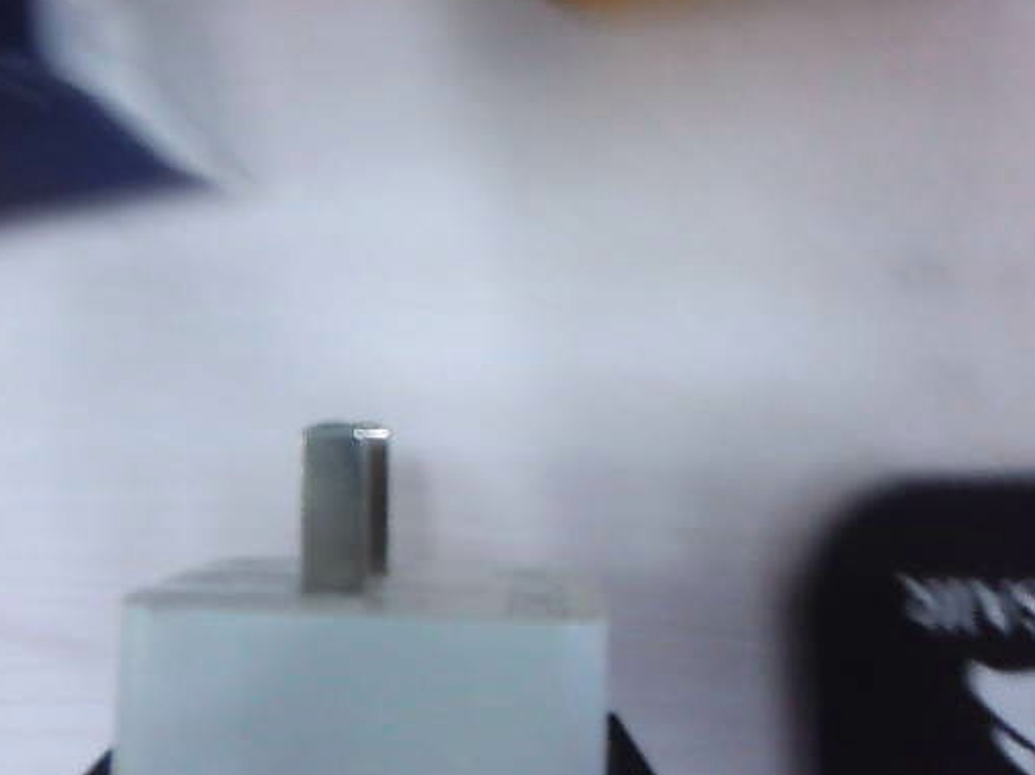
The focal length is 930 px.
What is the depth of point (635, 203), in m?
0.12
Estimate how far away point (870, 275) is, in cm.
11.1
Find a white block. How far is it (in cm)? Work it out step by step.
Position in the image: (410, 726)
Opposite edges: (119, 715), (604, 715)
Span in pixels = 604 - 119 = 485 px
Actual span ≈ 4.4 cm
Depth = focal length * actual span / span in pixels = 930 * 4.4 / 485 = 8.4 cm
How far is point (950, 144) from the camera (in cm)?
10.9
